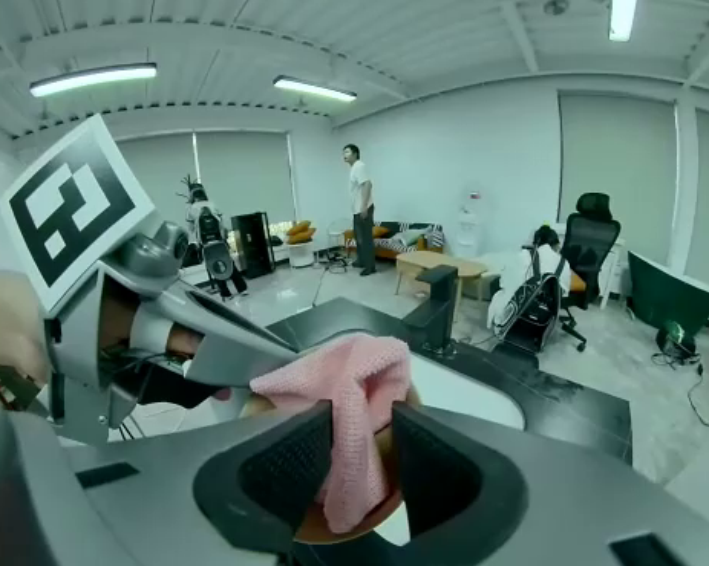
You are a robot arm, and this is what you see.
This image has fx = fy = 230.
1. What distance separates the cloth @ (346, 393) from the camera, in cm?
~9.8cm
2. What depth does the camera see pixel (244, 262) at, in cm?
~336.5cm
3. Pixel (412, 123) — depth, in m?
~3.108m
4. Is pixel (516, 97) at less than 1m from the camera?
No
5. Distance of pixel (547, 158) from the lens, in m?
~2.104m
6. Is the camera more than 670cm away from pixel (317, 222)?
No
